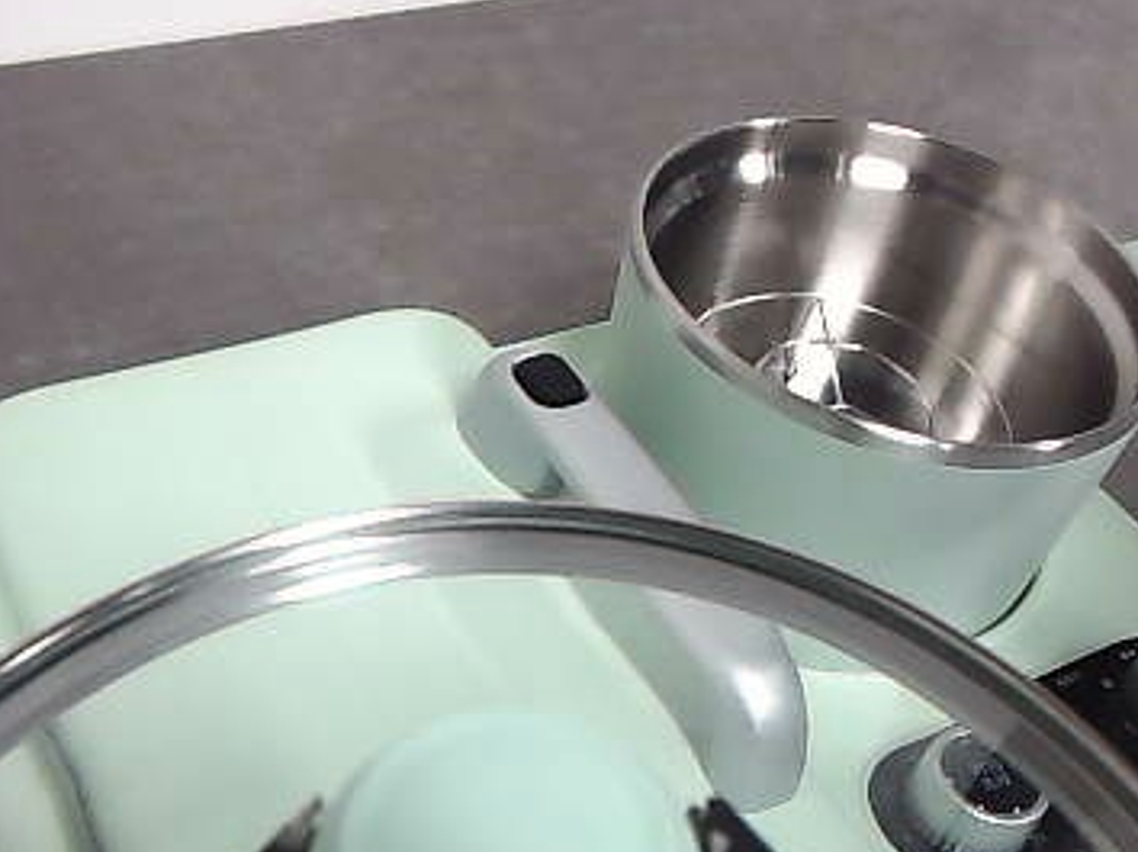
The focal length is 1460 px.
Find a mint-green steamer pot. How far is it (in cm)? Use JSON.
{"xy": [885, 355], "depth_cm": 49.2}
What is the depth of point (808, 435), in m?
0.375
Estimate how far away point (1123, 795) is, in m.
0.159
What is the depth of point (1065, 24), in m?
0.876
